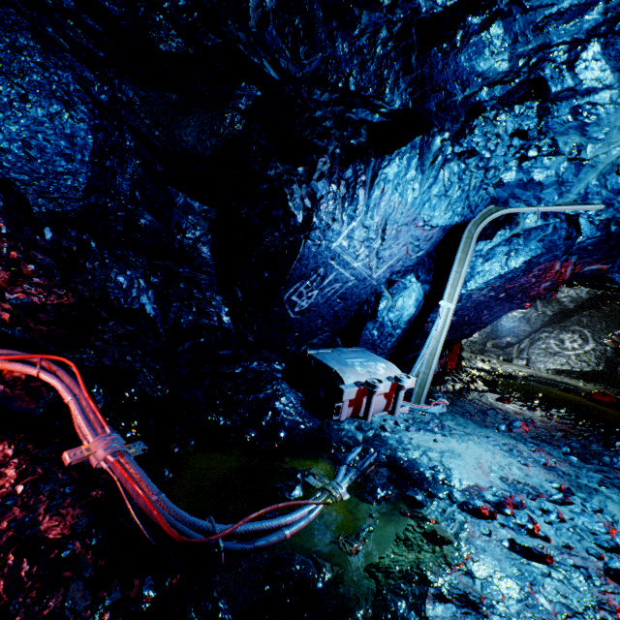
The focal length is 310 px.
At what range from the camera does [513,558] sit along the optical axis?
2.42 metres

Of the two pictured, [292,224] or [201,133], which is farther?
[292,224]

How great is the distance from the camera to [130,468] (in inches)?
90.9

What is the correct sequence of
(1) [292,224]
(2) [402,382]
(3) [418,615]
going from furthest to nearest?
1. (2) [402,382]
2. (1) [292,224]
3. (3) [418,615]

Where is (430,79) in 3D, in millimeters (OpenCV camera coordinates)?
(1353, -2580, 3477)

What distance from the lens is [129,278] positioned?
165 inches

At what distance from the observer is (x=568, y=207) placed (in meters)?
4.51

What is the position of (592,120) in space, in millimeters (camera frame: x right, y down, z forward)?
(3032, -2033, 3328)

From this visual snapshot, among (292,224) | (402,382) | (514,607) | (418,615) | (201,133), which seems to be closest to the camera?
(418,615)

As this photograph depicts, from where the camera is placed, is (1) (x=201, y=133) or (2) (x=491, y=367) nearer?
(1) (x=201, y=133)

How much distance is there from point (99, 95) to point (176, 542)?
14.2 feet

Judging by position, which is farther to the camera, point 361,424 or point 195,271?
point 195,271

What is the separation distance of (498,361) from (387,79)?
17651mm

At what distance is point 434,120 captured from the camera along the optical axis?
12.9 ft

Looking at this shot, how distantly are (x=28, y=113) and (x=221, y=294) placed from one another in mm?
3026

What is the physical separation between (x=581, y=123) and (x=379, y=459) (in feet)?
14.4

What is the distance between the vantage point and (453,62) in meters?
3.26

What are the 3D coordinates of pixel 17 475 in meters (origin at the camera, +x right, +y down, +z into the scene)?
(-1.89, 1.07, 2.00)

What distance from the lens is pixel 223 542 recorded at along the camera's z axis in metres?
2.01

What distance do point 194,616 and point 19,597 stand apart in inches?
32.5

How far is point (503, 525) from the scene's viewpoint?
2.77 metres

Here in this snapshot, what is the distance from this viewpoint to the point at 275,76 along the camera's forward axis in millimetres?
2912

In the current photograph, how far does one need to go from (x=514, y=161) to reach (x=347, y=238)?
8.05 ft
